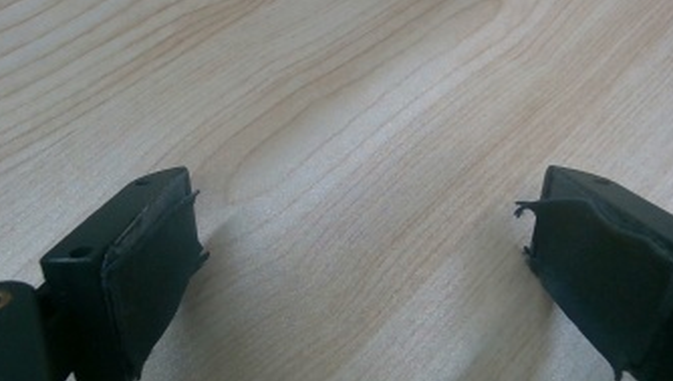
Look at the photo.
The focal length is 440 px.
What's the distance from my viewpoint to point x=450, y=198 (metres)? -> It's about 0.122 m away.
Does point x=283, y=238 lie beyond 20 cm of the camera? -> no
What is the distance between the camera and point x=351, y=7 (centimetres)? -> Roughly 15.0 cm from the viewpoint.
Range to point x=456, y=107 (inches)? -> Approximately 5.2 in.
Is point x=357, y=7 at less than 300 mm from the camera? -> yes
